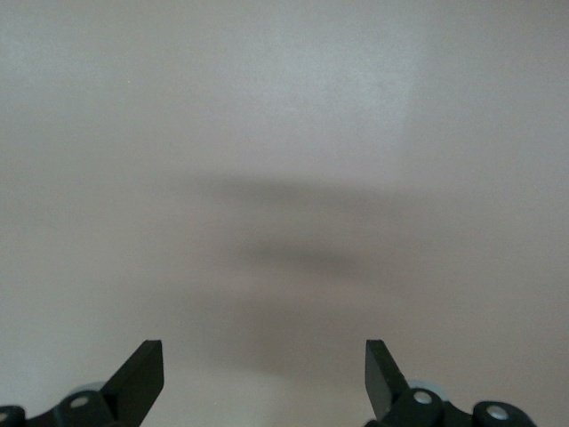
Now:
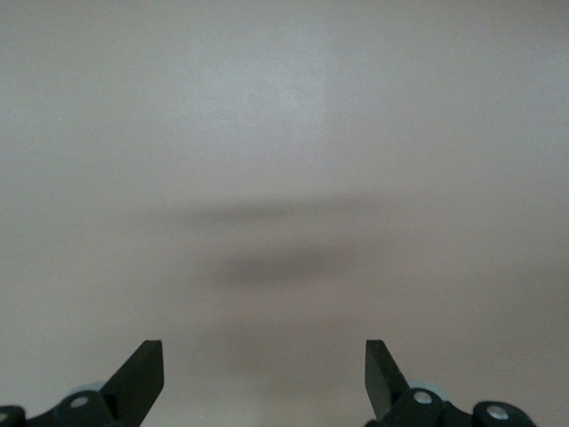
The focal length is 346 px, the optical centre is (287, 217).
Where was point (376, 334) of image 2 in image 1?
[411, 363]
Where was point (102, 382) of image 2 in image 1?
[126, 349]
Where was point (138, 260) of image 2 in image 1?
[180, 237]
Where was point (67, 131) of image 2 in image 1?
[132, 94]
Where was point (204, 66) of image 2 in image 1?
[284, 46]
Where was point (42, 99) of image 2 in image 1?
[113, 57]
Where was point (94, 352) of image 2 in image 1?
[123, 319]
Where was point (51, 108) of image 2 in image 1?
[120, 68]
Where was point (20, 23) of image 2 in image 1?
out of view
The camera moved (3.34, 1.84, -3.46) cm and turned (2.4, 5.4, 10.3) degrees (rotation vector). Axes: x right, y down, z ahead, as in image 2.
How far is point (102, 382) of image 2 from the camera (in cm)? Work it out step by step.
Same point in image 1: (126, 349)
Lens distortion: small
Corrected for the turn = (126, 349) rotated by (-2.4, -5.4, -10.3) degrees = (111, 404)
Disparity in y = 404 - 382 = 22 px
Pixels from centre = 404 - 217 = 187 px
Depth = (focal length · move down - pixels from centre · move ahead) / disparity = (346 · 1.84 - 187 · (-3.46)) / 22 = (636.64 - (-647.02)) / 22 = 1283.66 / 22 = 58.3 cm
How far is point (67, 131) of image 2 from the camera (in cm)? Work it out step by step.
Same point in image 1: (132, 94)
Lens distortion: small
Corrected for the turn = (132, 94) rotated by (-2.4, -5.4, -10.3) degrees = (74, 138)
Disparity in x = 74 - 67 = 7 px, too small to triangulate
Depth ≈ 50.1 cm
